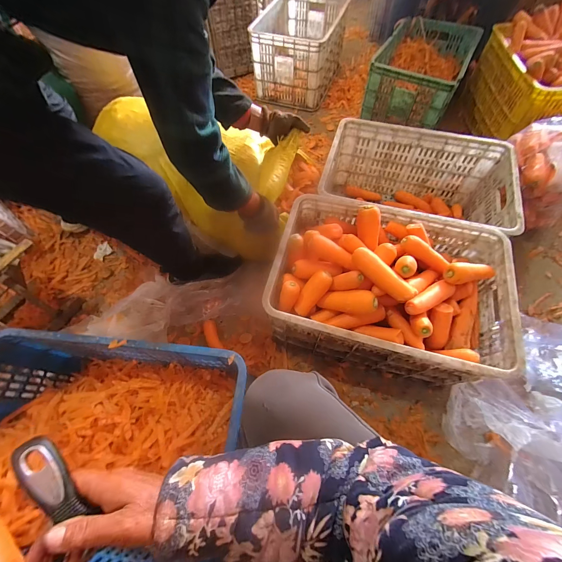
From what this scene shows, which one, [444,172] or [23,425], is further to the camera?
[444,172]

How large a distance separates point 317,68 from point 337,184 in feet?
1.603

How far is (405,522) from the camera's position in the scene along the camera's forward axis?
0.189m

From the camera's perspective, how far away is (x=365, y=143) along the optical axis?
0.865 meters

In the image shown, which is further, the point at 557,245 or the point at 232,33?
the point at 232,33

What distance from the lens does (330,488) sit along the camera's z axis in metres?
0.283

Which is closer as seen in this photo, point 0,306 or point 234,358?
point 234,358

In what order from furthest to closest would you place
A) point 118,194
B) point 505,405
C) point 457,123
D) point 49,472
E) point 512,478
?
1. point 457,123
2. point 505,405
3. point 512,478
4. point 118,194
5. point 49,472

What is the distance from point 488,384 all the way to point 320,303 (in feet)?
1.636

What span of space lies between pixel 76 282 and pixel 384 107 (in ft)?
4.212

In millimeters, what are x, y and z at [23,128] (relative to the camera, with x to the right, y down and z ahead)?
(-356, -211, 376)

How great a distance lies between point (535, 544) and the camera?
132 millimetres

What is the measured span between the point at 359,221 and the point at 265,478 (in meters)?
0.536

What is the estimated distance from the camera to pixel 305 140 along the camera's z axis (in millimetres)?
1151

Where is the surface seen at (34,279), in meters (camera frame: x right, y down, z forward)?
(-0.809, -0.006, 0.891)

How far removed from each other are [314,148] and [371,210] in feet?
2.125

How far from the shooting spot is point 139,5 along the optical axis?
0.313 meters

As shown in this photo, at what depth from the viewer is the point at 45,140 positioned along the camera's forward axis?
0.398 metres

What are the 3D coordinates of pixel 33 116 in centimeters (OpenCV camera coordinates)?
(-34.1, -22.7, 37.4)

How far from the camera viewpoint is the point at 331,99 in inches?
48.73

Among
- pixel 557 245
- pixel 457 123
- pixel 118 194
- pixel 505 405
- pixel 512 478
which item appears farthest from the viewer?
pixel 457 123

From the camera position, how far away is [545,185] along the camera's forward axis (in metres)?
0.682

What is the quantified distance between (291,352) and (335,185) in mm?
638
